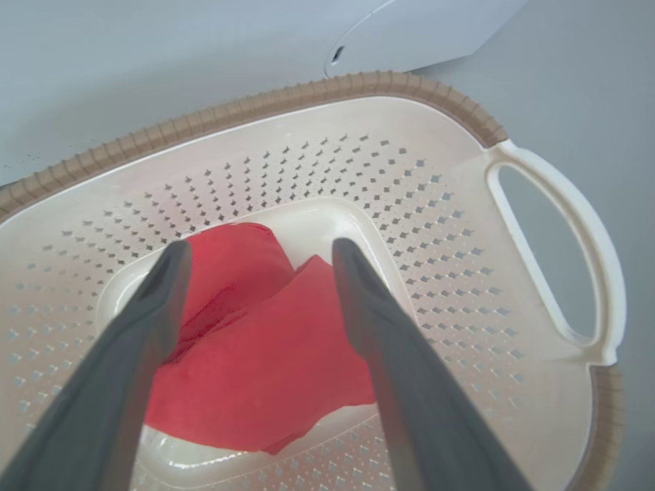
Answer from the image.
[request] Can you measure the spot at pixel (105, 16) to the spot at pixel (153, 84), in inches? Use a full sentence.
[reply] The estimated distance from the spot at pixel (153, 84) to the spot at pixel (105, 16) is 2.4 in.
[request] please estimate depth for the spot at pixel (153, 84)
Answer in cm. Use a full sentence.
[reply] The camera is separated from the spot at pixel (153, 84) by 20.5 cm.
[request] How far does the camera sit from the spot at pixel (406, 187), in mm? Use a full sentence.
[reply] The distance from the camera to the spot at pixel (406, 187) is 276 mm.
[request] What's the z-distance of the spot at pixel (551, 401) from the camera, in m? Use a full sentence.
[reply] In this image, the depth of the spot at pixel (551, 401) is roughly 0.221 m.
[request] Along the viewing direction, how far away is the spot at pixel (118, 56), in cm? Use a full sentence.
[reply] The spot at pixel (118, 56) has a depth from the camera of 17.0 cm.
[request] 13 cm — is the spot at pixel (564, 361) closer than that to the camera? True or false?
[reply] False.
